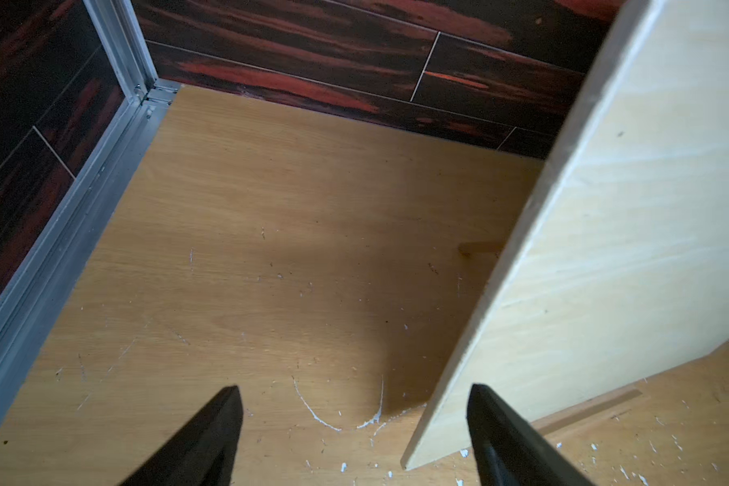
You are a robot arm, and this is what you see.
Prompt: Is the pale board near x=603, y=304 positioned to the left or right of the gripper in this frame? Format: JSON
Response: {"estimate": "right"}

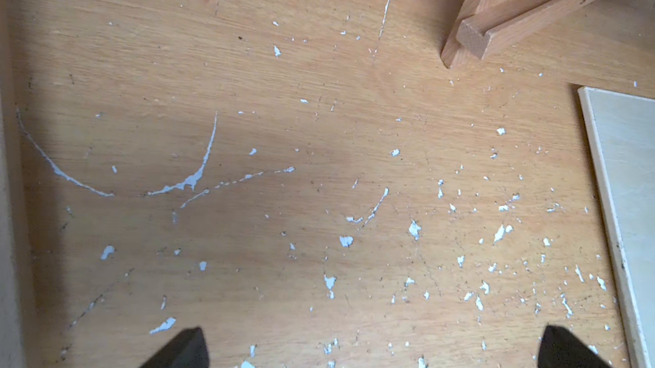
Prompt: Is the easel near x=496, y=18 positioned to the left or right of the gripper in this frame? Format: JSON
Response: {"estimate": "right"}

